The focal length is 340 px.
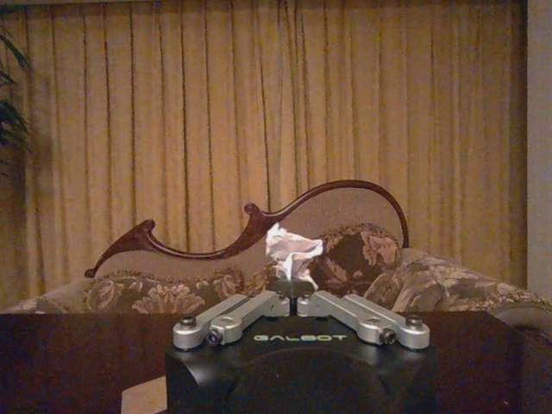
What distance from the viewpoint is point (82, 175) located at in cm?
230.7

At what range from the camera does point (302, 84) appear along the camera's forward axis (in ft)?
7.382

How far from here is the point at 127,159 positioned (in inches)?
90.22

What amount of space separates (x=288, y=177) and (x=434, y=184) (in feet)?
3.215

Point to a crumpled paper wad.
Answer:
(292,252)

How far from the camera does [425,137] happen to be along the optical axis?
7.358ft

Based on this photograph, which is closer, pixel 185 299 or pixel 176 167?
pixel 185 299

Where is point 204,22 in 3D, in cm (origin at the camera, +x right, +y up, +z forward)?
(-45.2, 125.2, 224.7)

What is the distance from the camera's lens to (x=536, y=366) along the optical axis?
40.5cm

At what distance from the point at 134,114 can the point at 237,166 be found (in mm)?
789

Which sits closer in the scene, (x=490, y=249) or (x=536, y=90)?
(x=536, y=90)

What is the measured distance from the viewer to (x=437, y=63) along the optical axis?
2229 millimetres

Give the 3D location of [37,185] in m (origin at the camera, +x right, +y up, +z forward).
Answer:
(-1.617, 0.167, 2.302)

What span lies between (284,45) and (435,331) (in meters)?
2.165

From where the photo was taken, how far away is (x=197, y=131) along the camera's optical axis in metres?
2.271

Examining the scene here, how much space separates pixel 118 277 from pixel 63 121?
4.545ft

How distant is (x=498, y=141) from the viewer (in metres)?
2.227
